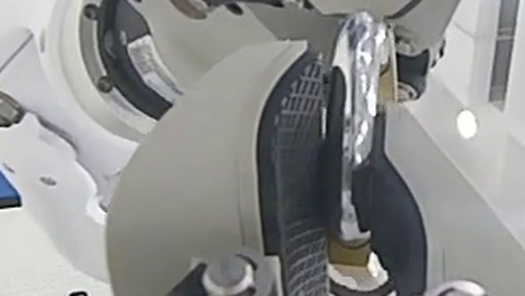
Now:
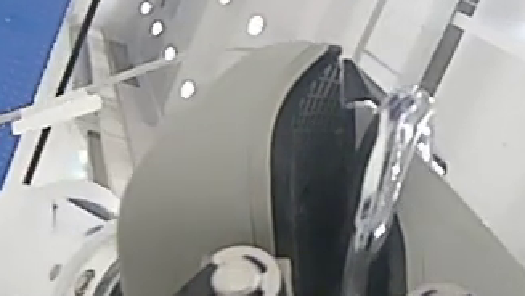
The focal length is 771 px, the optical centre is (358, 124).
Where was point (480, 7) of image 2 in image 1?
out of view
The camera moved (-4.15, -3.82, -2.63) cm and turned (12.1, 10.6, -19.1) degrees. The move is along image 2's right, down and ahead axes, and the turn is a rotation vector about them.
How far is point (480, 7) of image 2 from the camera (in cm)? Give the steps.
Same point in image 1: out of view, so can't triangulate
Estimated depth ≈ 816.3 cm
